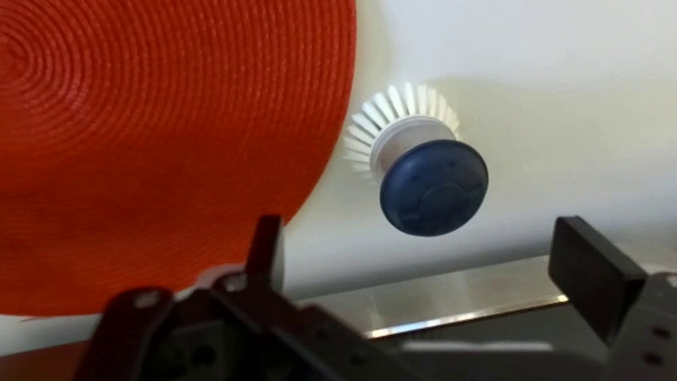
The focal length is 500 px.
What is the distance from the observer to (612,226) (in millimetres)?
390

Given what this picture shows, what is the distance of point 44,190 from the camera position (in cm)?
29.7

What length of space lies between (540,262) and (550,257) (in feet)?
0.684

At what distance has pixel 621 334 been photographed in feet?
0.306

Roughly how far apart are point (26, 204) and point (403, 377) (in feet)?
0.976

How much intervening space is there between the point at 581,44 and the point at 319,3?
0.536ft

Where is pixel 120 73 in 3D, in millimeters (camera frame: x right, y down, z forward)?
(-118, -63, 268)

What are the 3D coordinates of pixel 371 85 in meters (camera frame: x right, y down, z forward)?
(0.019, -0.062, 0.298)

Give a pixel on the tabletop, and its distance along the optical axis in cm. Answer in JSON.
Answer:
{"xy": [544, 31], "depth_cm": 30.0}

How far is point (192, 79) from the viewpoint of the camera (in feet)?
0.909

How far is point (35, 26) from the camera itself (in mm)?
250

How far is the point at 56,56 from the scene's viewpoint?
0.259 metres

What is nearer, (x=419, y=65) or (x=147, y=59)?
(x=147, y=59)

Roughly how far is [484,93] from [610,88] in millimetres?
86

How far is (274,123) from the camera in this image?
298 mm

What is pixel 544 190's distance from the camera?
36.2cm

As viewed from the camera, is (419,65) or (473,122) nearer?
(419,65)

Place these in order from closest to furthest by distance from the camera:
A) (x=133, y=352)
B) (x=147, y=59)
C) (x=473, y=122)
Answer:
(x=133, y=352), (x=147, y=59), (x=473, y=122)
